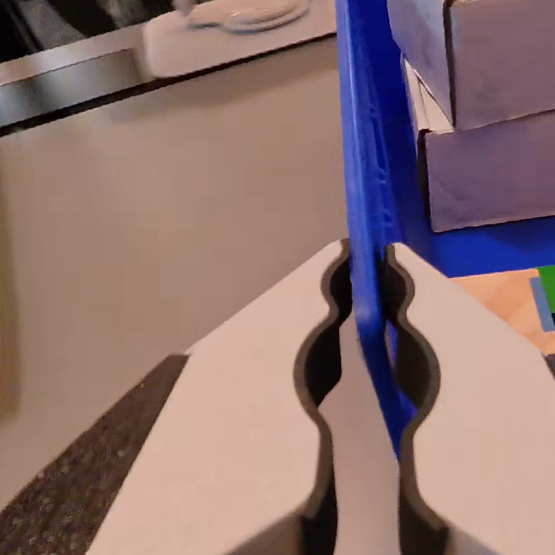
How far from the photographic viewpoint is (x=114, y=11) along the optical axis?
93.39 inches

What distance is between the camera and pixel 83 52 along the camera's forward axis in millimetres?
602

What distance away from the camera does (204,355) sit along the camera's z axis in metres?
0.10

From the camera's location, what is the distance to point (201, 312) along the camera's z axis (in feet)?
0.93

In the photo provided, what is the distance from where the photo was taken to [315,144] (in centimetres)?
37.5

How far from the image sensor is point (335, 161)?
35.3 centimetres
